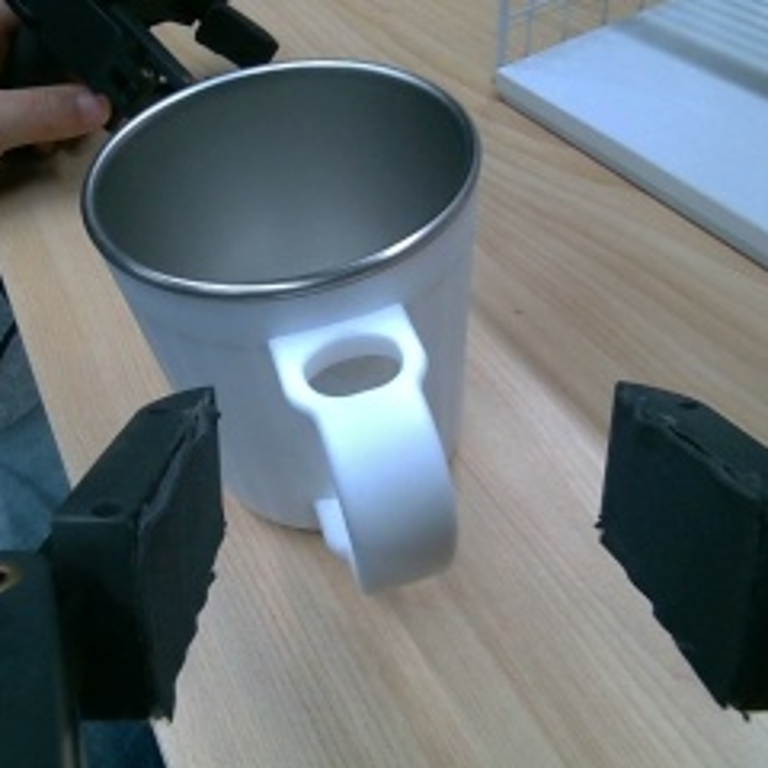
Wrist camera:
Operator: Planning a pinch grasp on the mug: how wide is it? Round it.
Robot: Roughly 8 cm.
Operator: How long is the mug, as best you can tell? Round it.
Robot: Roughly 12 cm.
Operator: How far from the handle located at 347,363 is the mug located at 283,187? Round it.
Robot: Roughly 7 cm.
